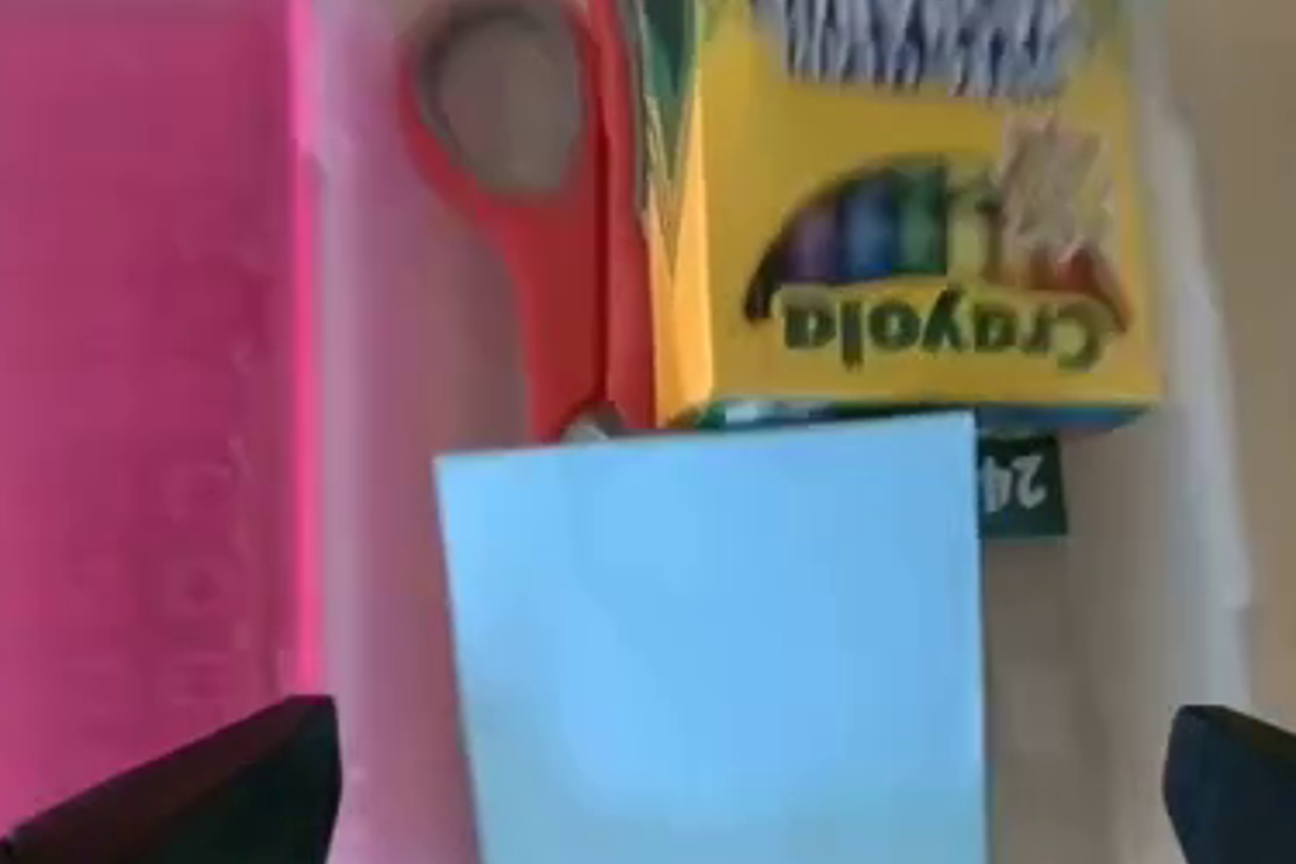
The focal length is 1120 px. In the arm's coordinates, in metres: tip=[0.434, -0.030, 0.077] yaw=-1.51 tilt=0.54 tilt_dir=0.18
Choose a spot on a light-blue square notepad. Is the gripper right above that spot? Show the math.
Light-blue square notepad: pixel (713, 585)
Spot straight below the gripper: (777, 763)
Offset right in the picture ≈ -0.009 m
Offset up in the picture ≈ 0.025 m
Picture right, in the arm's axes = (cos(yaw), sin(yaw)) = (cos(-1.51), sin(-1.51)) = (0.061, -0.998)
Picture up, in the arm's axes = (-sin(yaw), cos(yaw)) = (0.998, 0.061)
Move = offset right * picture right + offset up * picture up = -0.009 * (0.061, -0.998) + 0.025 * (0.998, 0.061) = (0.024, 0.011) m
New position = tip + move = (0.434, -0.030) + (0.024, 0.011) = (0.458, -0.019) m
Length of the move = sqrt(0.024^2 + 0.011^2) = 0.026 m
Lined up (within 0.02 m)? 0.026 >= 0.02, so no
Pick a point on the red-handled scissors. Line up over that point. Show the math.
Red-handled scissors: pixel (506, 153)
Spot straight below the gripper: (777, 763)
Offset right in the picture ≈ -0.048 m
Offset up in the picture ≈ 0.112 m
Picture right, in the arm's axes = (cos(yaw), sin(yaw)) = (cos(-1.51), sin(-1.51)) = (0.061, -0.998)
Picture up, in the arm's axes = (-sin(yaw), cos(yaw)) = (0.998, 0.061)
Move = offset right * picture right + offset up * picture up = -0.048 * (0.061, -0.998) + 0.112 * (0.998, 0.061) = (0.109, 0.055) m
New position = tip + move = (0.434, -0.030) + (0.109, 0.055) = (0.543, 0.025) m
Length of the move = sqrt(0.109^2 + 0.055^2) = 0.122 m
Lined up before the move (within 0.02 m)? 0.122 >= 0.02, so no
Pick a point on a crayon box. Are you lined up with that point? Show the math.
Crayon box: pixel (896, 212)
Spot straight below the gripper: (777, 763)
Offset right in the picture ≈ 0.018 m
Offset up in the picture ≈ 0.076 m
Picture right, in the arm's axes = (cos(yaw), sin(yaw)) = (cos(-1.51), sin(-1.51)) = (0.061, -0.998)
Picture up, in the arm's axes = (-sin(yaw), cos(yaw)) = (0.998, 0.061)
Move = offset right * picture right + offset up * picture up = 0.018 * (0.061, -0.998) + 0.076 * (0.998, 0.061) = (0.077, -0.013) m
New position = tip + move = (0.434, -0.030) + (0.077, -0.013) = (0.511, -0.043) m
Length of the move = sqrt(0.077^2 + (-0.013)^2) = 0.078 m
Lined up (within 0.02 m)? 0.078 >= 0.02, so no
